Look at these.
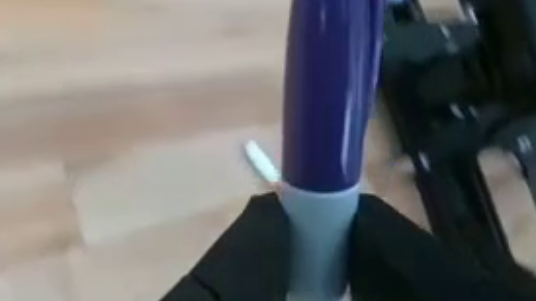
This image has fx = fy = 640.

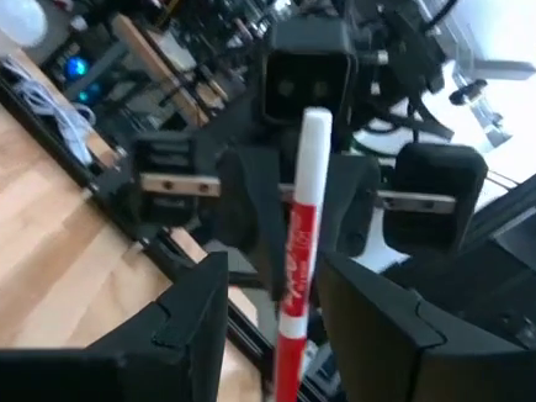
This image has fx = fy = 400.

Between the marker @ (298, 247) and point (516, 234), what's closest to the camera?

The marker @ (298, 247).

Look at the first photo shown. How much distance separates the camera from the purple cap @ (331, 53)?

8.7 centimeters.

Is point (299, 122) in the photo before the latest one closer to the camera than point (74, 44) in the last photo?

Yes.

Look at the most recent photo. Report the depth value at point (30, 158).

50.8 centimeters.

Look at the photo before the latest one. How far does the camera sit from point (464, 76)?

48.7 centimeters.

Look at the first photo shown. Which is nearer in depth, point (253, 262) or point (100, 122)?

Point (253, 262).

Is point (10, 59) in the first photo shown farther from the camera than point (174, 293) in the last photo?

Yes.

